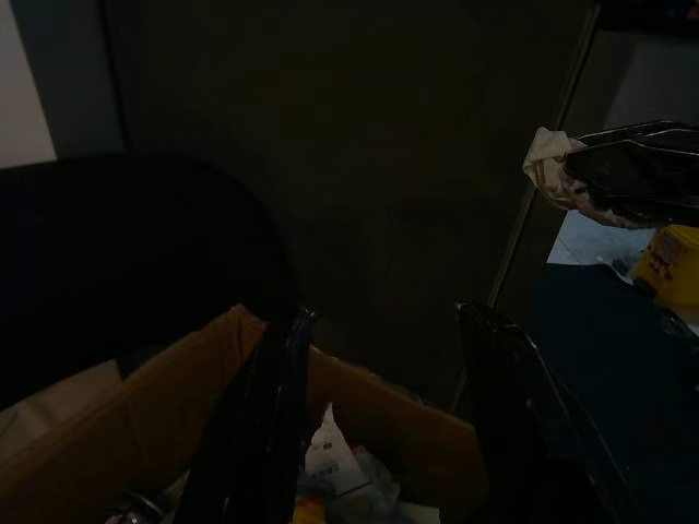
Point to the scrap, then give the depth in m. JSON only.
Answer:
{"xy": [547, 164], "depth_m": 0.157}

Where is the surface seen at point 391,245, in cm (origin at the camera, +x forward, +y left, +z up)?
(57.6, -4.8, 1.9)

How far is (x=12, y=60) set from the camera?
0.330 meters

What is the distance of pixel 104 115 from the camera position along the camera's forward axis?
0.444m

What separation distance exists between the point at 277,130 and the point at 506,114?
25.5cm

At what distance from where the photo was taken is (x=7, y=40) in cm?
32.3

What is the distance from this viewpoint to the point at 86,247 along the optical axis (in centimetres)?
36.2

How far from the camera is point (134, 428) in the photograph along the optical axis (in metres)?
0.363

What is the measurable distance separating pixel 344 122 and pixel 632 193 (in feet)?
1.248

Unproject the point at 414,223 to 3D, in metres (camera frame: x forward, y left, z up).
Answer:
(0.558, -0.076, 0.046)

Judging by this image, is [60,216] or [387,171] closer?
[60,216]

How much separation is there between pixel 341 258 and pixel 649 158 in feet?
1.496

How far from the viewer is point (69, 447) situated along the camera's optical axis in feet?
1.021

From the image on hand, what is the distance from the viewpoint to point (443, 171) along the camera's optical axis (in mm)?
523

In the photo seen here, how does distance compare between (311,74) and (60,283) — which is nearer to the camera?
(60,283)

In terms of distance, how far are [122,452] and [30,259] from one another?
0.170 metres

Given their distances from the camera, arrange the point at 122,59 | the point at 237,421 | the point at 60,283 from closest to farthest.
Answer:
1. the point at 237,421
2. the point at 60,283
3. the point at 122,59

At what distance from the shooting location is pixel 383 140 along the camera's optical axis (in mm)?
500
